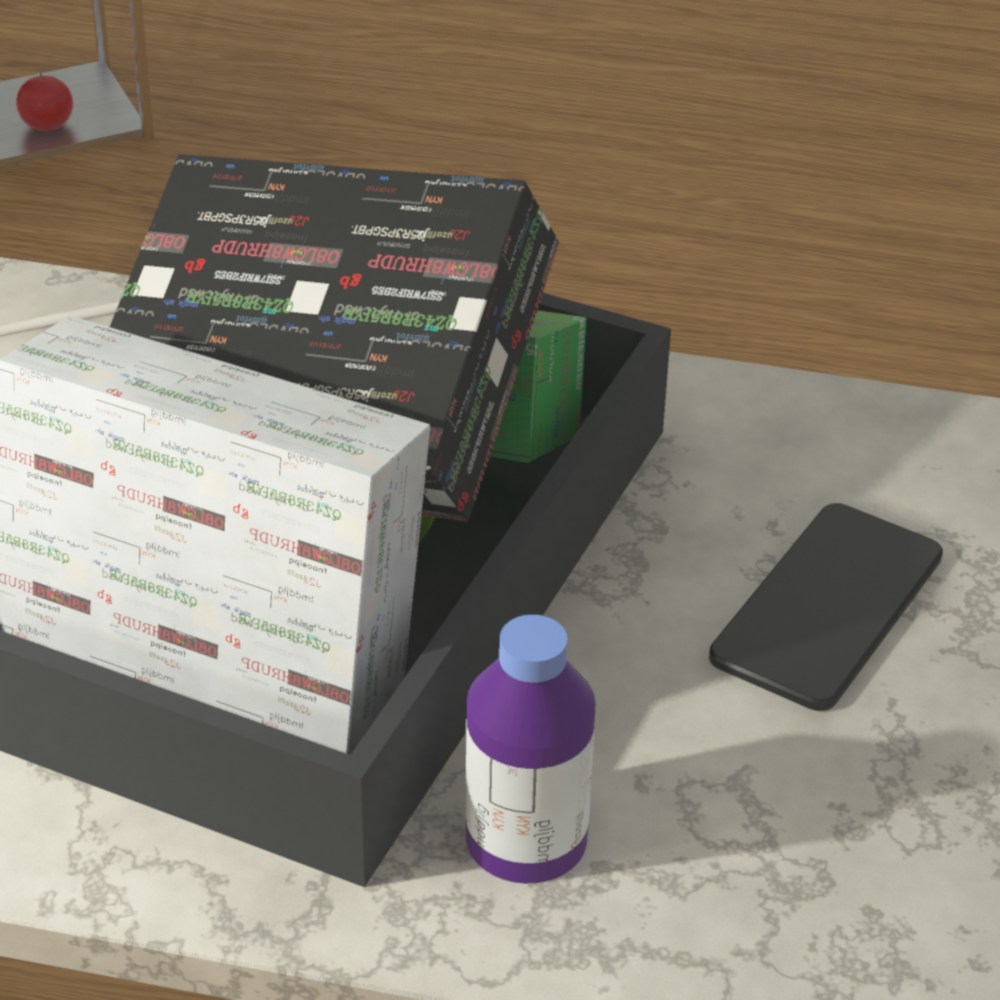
**Is the bottle at <529, 756> or the point at <797, 9> the nearer one?
(A) the point at <797, 9>
(B) the bottle at <529, 756>**
B

**The box at <354, 291> — depth?
(A) 1.196 meters
(B) 2.028 meters**
A

**Is the separation between the phone at <826, 606> and the camera under 0.63 meters?
(A) Yes
(B) No**
B

**What is the distance between the camera and the point at <228, 527>?
(A) 1.817 meters
(B) 1.102 meters
(C) 0.668 meters
(D) 2.996 meters**
B

**please estimate depth for the point at <794, 892>
(A) 2.091 meters
(B) 1.109 meters
(C) 0.588 meters**
B

